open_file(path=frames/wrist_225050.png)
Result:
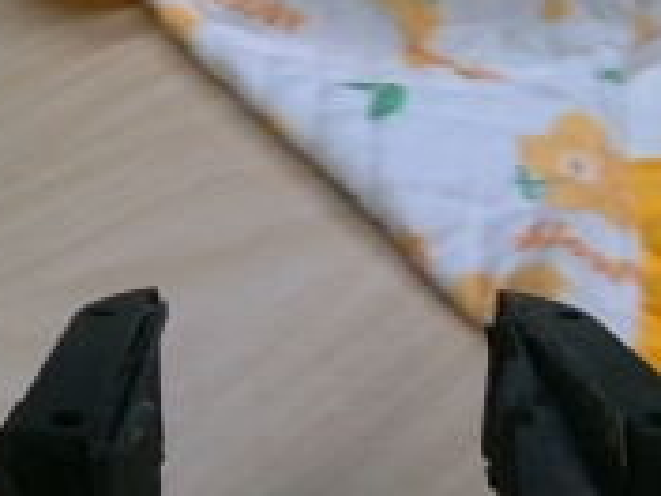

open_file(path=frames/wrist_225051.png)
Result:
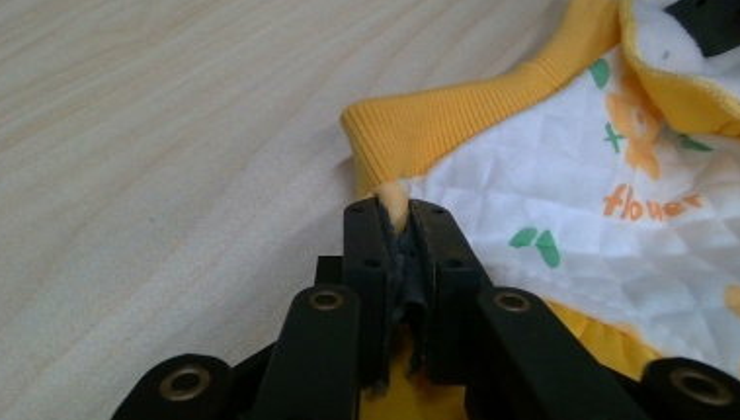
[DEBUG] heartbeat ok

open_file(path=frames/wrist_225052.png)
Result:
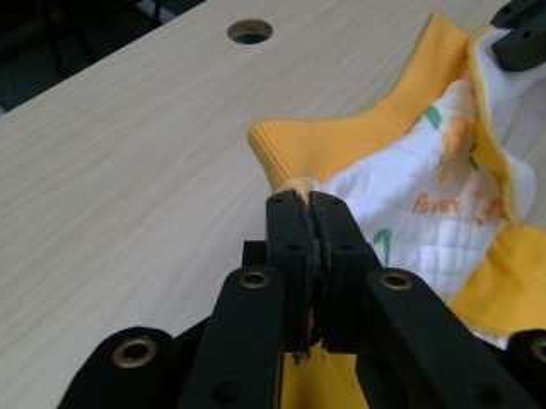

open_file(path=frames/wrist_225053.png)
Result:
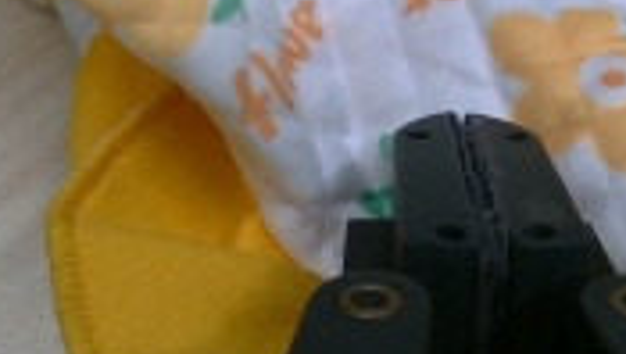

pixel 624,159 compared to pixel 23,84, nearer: Pixel 624,159
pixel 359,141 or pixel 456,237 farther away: Pixel 359,141
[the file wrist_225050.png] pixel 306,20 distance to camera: 7.8 inches
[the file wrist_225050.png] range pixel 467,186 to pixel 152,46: 3.4 inches
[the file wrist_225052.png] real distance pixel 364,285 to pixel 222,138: 10.2 inches
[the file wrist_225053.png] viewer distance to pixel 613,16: 3.9 inches
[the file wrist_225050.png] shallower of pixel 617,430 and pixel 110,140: Pixel 617,430
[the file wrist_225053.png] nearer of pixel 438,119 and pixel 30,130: Pixel 438,119
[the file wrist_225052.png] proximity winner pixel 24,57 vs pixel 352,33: Pixel 352,33
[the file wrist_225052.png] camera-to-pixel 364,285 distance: 2.8 inches
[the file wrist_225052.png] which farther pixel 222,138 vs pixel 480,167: Pixel 222,138
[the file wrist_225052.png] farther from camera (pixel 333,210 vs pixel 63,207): Pixel 63,207
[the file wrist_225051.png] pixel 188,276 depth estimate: 4.2 inches
